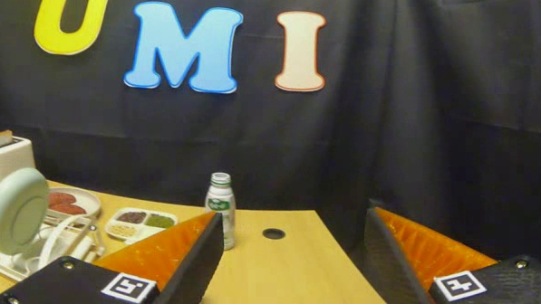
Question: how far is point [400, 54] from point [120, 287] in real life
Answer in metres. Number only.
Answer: 1.022

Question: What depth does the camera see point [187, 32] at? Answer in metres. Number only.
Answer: 0.824

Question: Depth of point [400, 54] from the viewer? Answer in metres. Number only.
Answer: 0.875

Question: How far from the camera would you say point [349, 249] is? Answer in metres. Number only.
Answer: 1.064

